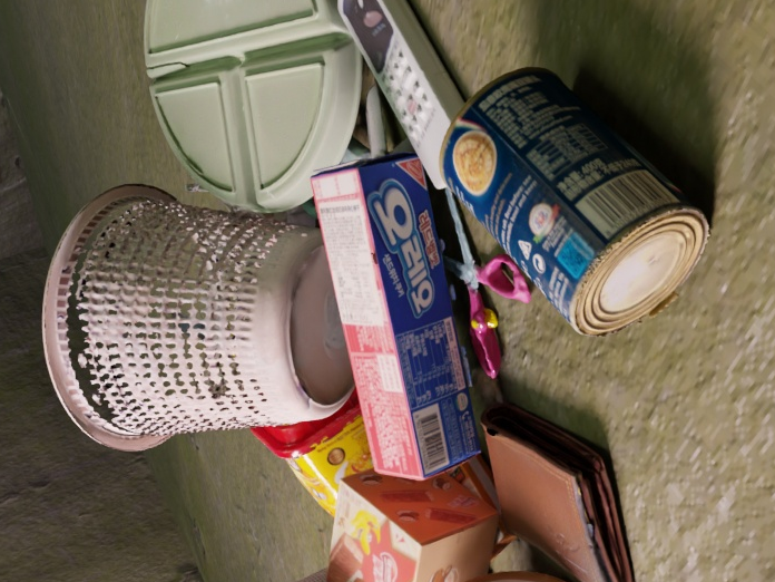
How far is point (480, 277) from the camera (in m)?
0.65
